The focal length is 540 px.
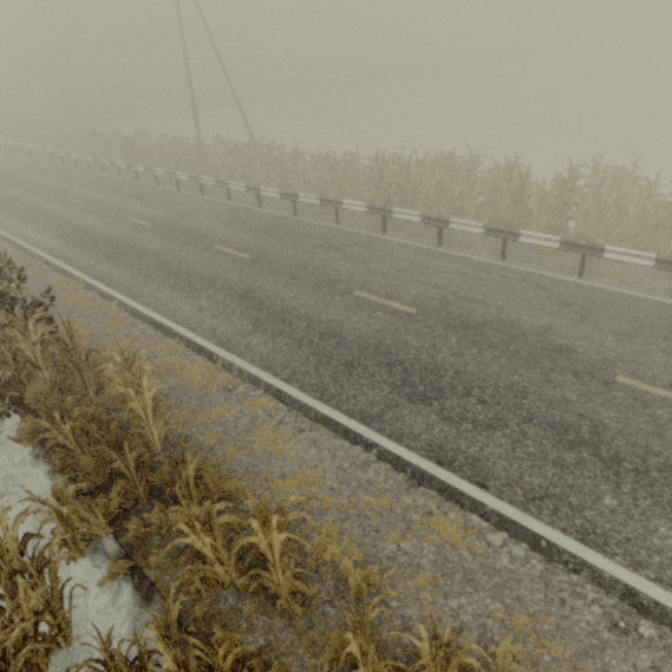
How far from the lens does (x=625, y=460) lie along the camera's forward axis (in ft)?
25.2

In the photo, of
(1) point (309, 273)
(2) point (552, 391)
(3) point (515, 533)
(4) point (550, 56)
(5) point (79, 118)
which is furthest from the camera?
(4) point (550, 56)

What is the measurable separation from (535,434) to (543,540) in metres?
1.90

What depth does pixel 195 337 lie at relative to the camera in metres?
11.8

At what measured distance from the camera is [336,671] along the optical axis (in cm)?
552

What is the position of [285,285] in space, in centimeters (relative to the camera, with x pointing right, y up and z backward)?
(-133, 125, -1361)

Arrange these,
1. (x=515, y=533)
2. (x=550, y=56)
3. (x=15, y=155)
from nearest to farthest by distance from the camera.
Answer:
(x=515, y=533) → (x=15, y=155) → (x=550, y=56)

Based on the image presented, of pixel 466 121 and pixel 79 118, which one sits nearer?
pixel 466 121

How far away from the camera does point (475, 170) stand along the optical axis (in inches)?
789

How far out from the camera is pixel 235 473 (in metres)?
8.17

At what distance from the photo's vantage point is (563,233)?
16.0m

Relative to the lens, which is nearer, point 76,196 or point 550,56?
point 76,196

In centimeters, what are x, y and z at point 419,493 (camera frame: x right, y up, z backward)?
(115, -224, -761)

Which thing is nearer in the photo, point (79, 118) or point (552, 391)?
point (552, 391)

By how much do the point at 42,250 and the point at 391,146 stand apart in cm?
2146

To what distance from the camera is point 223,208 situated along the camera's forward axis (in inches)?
810

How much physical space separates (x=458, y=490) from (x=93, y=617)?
512 cm

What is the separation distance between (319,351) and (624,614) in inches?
257
